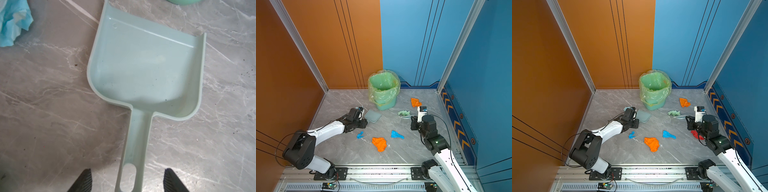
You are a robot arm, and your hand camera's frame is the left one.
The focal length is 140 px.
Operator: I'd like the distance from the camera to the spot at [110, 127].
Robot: It's 14.9 cm away.
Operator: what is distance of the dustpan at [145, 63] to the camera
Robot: The camera is 16.7 cm from the dustpan at [145, 63].
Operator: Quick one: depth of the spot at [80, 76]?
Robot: 15.2 cm or so.
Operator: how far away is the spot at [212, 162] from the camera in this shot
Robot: I'd say 16.3 cm.
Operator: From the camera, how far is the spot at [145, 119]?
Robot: It's 13.5 cm away.
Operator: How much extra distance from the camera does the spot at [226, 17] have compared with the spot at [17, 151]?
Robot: About 6.8 cm further away.
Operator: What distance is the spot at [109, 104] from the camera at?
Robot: 15.2 cm or so.
